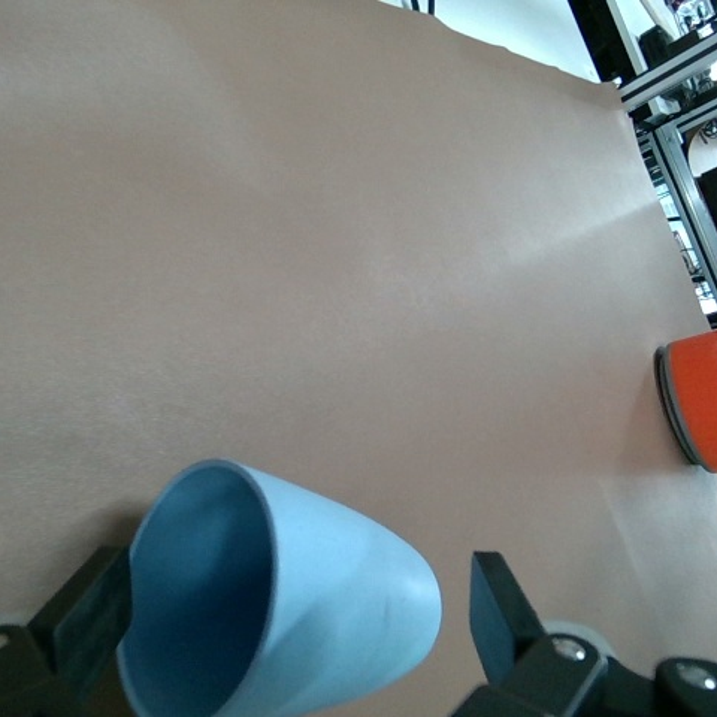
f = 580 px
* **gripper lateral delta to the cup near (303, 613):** 0.2cm right
